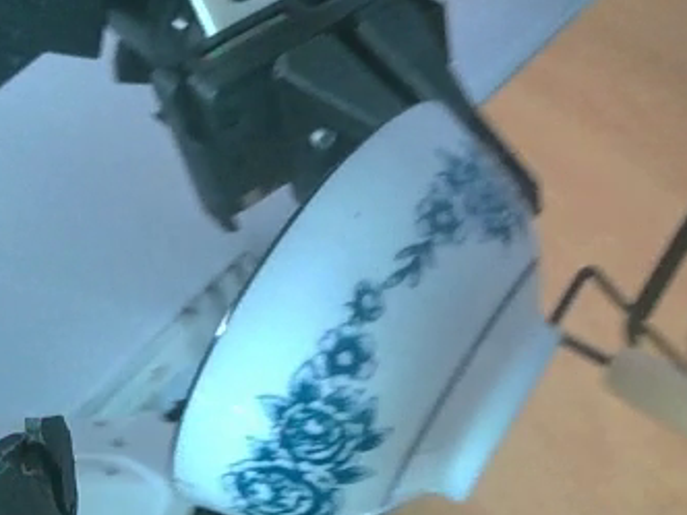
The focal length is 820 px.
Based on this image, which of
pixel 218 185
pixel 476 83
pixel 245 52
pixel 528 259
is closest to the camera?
pixel 528 259

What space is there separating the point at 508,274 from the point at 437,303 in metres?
0.022

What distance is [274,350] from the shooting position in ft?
0.535

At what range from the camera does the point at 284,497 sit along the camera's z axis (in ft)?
0.579

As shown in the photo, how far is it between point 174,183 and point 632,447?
1.422ft

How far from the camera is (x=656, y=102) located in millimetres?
576

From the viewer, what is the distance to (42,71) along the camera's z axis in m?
0.619

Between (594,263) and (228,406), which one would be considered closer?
(228,406)

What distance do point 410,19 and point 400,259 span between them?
4.22 inches

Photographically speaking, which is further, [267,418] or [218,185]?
[218,185]

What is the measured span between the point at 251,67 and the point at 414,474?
0.121 meters

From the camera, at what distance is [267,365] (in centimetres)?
16.4

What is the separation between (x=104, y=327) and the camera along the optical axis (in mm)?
771

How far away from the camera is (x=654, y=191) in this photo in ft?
1.772

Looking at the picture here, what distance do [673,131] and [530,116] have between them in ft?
0.428

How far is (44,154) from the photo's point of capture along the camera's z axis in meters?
0.658

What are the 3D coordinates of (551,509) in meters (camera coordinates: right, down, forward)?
(0.122, 0.147, 0.478)

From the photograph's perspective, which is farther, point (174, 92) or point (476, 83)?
point (476, 83)

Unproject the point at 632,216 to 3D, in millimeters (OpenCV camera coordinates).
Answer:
(198, -28, 541)

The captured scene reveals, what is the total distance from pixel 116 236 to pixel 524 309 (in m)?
0.586

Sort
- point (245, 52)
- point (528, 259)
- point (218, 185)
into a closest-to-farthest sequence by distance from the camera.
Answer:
point (528, 259), point (245, 52), point (218, 185)

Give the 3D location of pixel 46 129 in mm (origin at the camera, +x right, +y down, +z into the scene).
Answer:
(-226, -100, 647)

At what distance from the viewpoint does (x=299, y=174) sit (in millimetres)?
262
